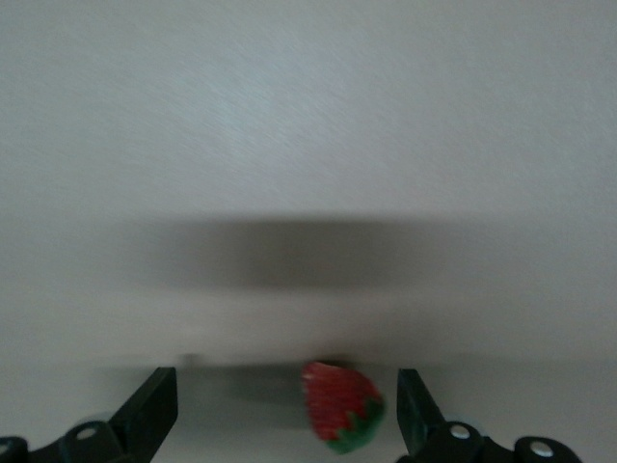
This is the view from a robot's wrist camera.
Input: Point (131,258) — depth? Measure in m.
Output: Around 0.152 m.
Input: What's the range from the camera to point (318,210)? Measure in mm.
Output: Approximately 151 mm.
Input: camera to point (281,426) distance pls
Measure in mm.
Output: Close to 164 mm.
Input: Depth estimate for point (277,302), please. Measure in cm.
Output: 15.6 cm or so.
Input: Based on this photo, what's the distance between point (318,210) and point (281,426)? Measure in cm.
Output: Around 9.7 cm.
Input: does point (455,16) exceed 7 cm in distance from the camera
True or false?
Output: True.
